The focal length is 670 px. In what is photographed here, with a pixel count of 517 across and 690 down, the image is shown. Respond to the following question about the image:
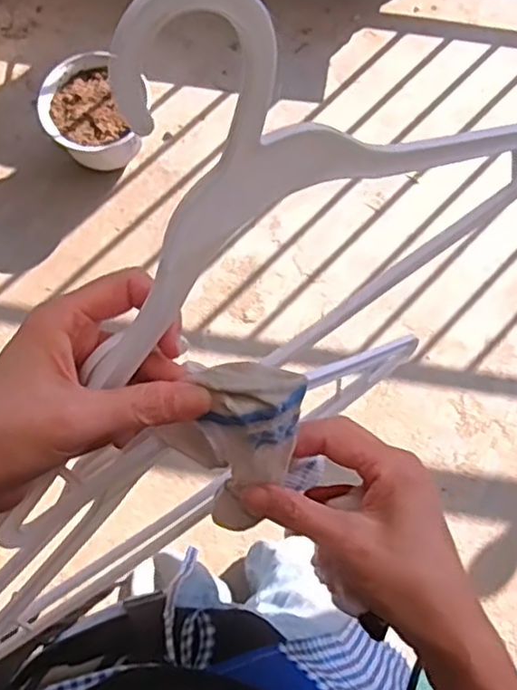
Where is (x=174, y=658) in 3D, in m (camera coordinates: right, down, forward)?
(-0.050, 0.184, 0.398)

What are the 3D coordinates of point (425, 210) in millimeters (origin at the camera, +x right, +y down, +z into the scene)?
(384, -314, 1560)

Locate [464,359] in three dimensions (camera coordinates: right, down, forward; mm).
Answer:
(446, 31, 1483)

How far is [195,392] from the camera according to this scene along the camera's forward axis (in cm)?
30.8

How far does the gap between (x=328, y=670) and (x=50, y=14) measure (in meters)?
1.759

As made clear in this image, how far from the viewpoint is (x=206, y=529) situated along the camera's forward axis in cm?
139.4

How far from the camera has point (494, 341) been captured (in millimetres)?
1498

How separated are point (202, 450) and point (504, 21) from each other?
174.0 cm

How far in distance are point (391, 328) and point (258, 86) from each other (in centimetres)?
126.5

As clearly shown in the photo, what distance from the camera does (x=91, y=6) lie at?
173.7 centimetres

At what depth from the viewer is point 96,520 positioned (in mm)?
396

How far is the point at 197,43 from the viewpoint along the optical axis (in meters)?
1.576

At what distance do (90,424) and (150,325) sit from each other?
0.052 meters

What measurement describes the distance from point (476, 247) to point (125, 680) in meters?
1.400

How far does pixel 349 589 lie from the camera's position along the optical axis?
35.4cm

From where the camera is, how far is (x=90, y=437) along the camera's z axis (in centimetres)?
29.7

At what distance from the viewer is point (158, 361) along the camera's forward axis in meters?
0.321
